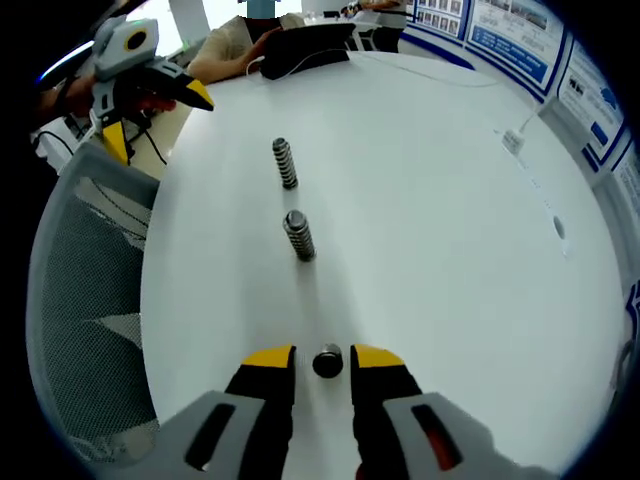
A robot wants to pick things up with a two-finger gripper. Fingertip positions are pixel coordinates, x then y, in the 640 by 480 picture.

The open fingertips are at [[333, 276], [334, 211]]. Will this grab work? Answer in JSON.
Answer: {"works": false, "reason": "slips"}

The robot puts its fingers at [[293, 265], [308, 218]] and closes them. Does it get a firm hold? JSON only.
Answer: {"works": true}

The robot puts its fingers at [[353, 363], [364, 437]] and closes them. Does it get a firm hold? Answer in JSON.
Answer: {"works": false, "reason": "finger_hits_object"}

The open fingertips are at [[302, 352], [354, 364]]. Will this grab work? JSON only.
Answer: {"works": true}

